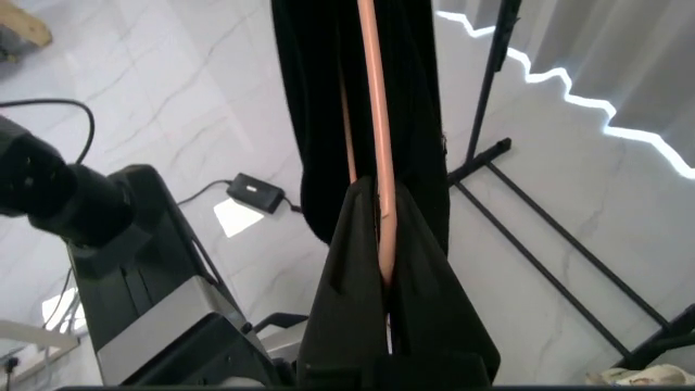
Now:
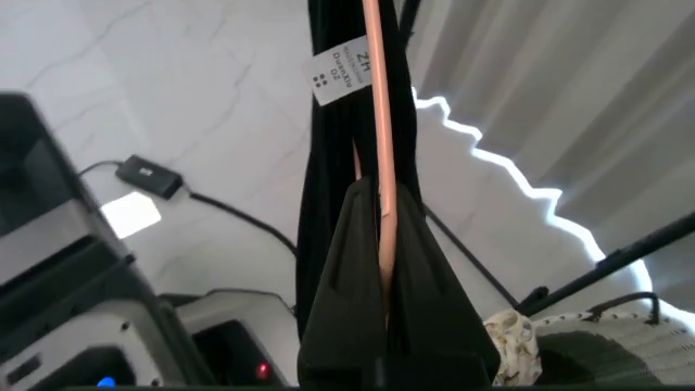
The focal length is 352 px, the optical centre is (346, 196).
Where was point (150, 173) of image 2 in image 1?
[255, 189]
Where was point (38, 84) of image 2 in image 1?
[160, 117]
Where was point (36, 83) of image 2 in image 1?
[158, 116]
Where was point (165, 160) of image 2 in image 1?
[267, 175]
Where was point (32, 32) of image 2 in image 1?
[153, 67]
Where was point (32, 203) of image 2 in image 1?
[164, 278]
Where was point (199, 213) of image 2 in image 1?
[301, 225]
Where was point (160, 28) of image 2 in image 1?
[252, 45]
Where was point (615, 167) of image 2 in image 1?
out of view
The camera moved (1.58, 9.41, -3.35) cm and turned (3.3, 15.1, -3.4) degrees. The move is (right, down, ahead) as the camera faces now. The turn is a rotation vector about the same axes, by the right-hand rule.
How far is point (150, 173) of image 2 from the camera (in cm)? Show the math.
Match in image 1: (255, 189)
Lens distortion: small
Without the rotation = (255, 189) rotated by (-3.3, -15.1, 3.4) degrees = (146, 201)
Shift in y = 201 - 173 = 28 px
Pixels from centre = 201 - 196 = 5 px
Depth = (focal length · move down - pixels from centre · move ahead) / shift = (352 · 9.41 - 5 · (-3.35)) / 28 = (3312.32 - (-16.75)) / 28 = 3329.07 / 28 = 118.9 cm
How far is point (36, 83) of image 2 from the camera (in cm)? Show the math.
Match in image 1: (158, 116)
Lens distortion: too large to triangulate
Depth by eye ≈ 140.0 cm
